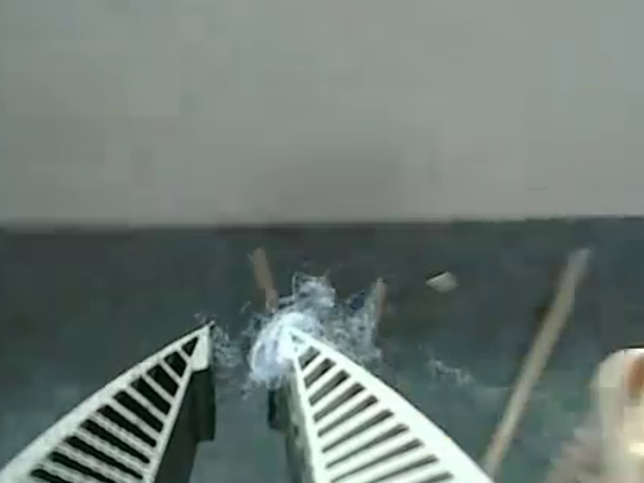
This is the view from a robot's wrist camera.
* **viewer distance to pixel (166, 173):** 0.413 m.
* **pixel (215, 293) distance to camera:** 0.402 m.
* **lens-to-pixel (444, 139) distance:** 0.403 m.
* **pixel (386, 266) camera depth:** 0.417 m.
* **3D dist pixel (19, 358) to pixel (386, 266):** 0.216 m.
